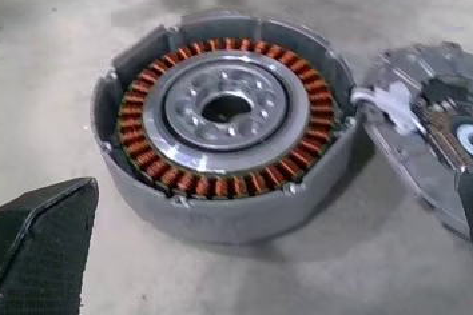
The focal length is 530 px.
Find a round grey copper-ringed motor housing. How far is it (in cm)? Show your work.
Location: (222, 115)
Edge pixels: (109, 171), (352, 79)
Apparent span = sqrt((352 - 109)^2 + (171 - 79)^2) = 260 px
Real span ≈ 9.1 cm
Depth = focal length * real span / apparent span = 530 * 9.1 / 260 = 18.6 cm
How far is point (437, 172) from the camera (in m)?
0.17
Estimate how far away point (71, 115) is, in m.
0.22
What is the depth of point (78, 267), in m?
0.09
